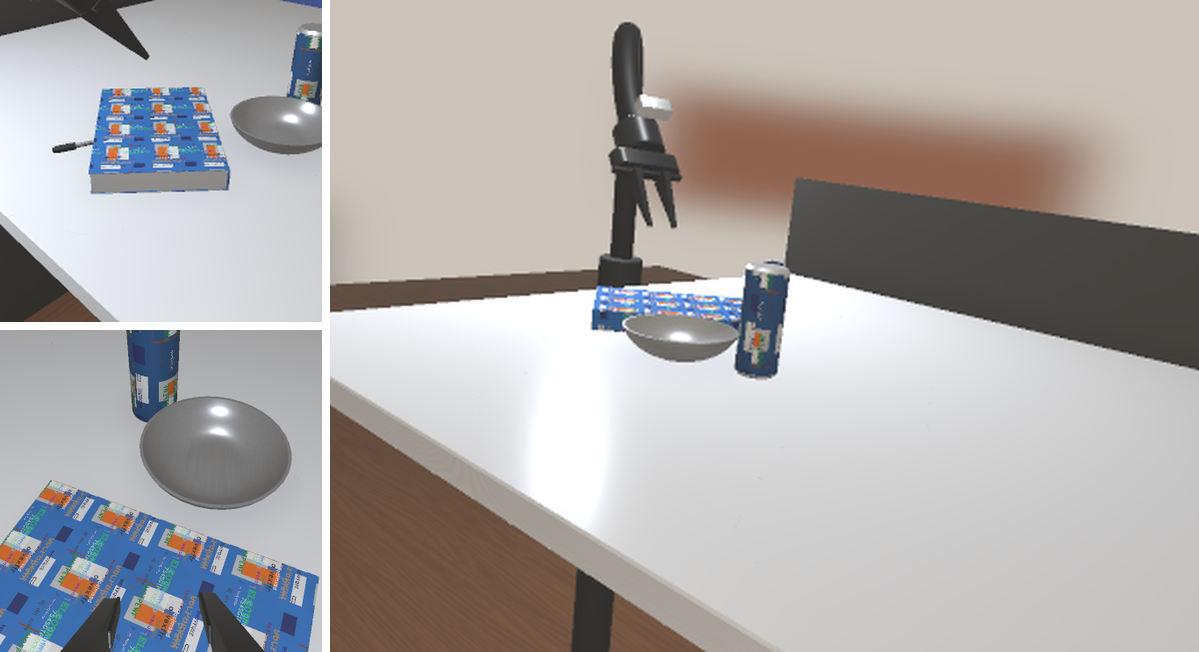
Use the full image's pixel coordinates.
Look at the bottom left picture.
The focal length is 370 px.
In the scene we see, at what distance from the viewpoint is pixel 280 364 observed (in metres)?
0.50

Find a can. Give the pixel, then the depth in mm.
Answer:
[152,351], 345 mm

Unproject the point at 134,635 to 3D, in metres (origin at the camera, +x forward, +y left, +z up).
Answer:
(0.261, 0.018, -0.099)

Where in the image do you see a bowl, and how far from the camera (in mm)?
(215, 452), 395 mm

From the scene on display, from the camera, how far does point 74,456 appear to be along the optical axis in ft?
1.30

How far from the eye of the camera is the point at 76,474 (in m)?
0.38

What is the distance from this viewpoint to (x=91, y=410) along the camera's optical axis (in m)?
0.44

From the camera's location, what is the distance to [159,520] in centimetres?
31.6

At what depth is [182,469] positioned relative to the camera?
0.38 meters

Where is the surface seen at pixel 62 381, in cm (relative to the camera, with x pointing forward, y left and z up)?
(47.3, 12.8, 14.3)

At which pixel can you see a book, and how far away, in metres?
(157,605), 0.273 metres

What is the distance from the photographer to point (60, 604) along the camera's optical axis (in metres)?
0.27

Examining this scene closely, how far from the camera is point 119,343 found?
0.53 meters
